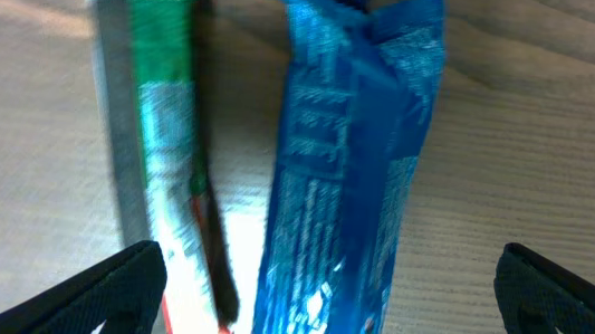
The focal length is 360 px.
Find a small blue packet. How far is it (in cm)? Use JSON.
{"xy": [367, 56], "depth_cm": 9.9}
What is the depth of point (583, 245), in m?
0.156
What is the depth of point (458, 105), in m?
0.142
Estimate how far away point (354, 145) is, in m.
0.096
